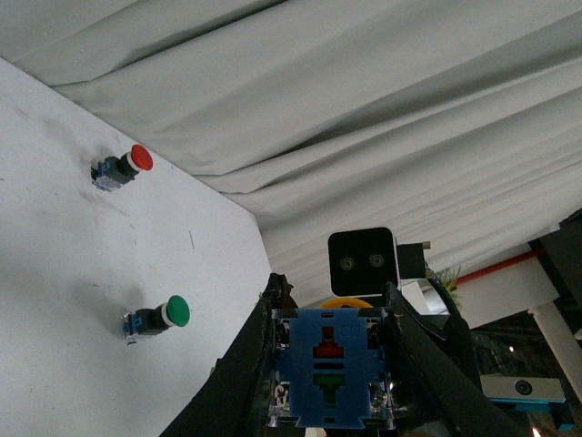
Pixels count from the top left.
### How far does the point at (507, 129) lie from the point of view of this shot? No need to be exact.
Seen from the camera, the point at (507, 129) lies at a depth of 93 cm.

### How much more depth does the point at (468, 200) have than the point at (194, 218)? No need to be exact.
From the viewpoint, the point at (468, 200) is farther than the point at (194, 218) by approximately 53 cm.

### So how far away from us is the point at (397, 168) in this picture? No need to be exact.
The point at (397, 168) sits 98 cm from the camera.

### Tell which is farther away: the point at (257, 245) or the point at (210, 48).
Given the point at (257, 245) and the point at (210, 48), the farther one from the lens is the point at (257, 245).

